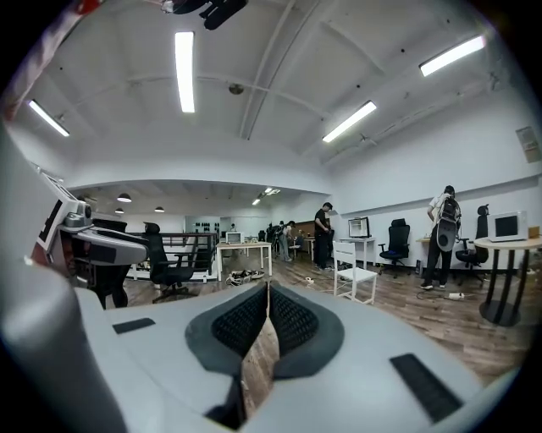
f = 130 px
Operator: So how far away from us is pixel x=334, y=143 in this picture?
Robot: 290.3 cm
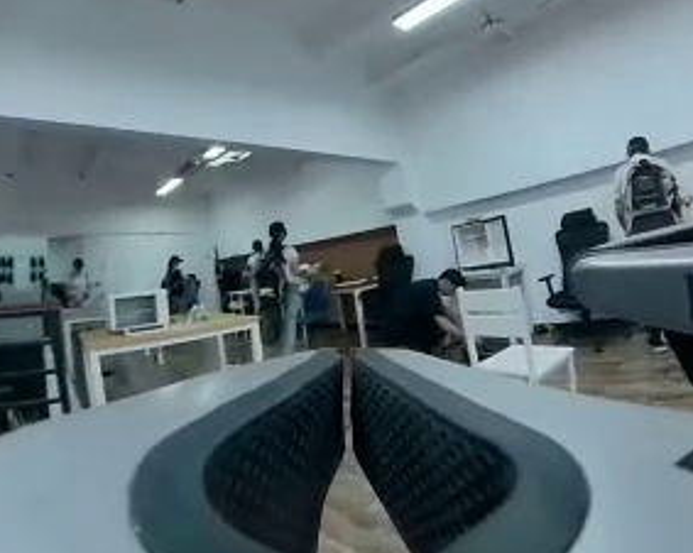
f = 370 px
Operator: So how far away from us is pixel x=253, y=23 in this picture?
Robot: 279.1 cm
